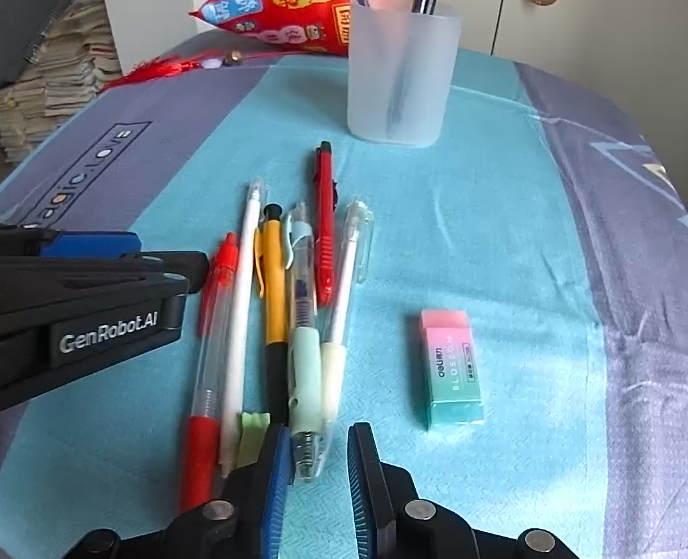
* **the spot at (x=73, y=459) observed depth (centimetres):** 12
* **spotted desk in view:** N
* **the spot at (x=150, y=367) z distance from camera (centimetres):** 14
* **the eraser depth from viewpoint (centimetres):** 14
